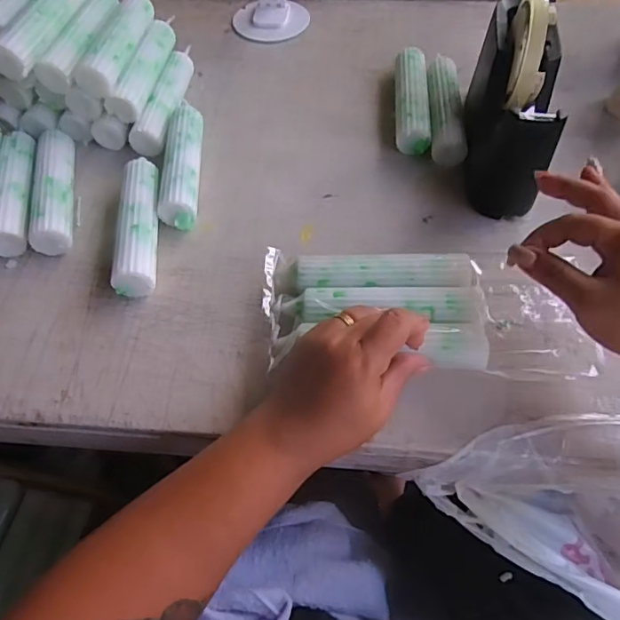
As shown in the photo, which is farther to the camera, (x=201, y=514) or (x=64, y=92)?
(x=64, y=92)

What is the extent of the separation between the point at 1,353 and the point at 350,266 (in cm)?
28.3

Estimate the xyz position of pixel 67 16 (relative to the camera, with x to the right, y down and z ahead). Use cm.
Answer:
(-23.2, -28.1, 49.2)

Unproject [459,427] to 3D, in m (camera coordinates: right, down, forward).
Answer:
(0.105, 0.083, 0.361)

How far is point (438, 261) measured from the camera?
40.4 centimetres

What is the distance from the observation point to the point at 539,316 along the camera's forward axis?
1.339ft

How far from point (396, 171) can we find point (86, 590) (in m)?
0.417

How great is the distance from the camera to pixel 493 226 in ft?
1.514

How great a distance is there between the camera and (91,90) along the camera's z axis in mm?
488

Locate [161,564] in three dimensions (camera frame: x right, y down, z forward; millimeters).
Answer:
(-83, 142, 288)

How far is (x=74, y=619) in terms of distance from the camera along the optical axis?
0.269 metres

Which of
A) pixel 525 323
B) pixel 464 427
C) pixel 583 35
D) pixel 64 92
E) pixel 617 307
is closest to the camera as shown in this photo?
pixel 617 307

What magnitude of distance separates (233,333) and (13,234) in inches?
8.29

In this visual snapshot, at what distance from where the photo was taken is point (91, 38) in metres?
0.504

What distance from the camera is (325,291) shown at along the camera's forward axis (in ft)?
1.282

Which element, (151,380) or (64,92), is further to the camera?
(64,92)

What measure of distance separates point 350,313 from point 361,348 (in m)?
0.041

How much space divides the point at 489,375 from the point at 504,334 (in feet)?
0.163

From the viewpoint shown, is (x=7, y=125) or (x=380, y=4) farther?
(x=380, y=4)

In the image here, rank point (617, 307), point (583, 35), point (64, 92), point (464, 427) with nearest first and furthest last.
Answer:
point (617, 307) < point (464, 427) < point (64, 92) < point (583, 35)

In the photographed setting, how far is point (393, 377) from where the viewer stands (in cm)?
34.7

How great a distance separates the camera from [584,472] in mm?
364

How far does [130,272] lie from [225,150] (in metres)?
0.182
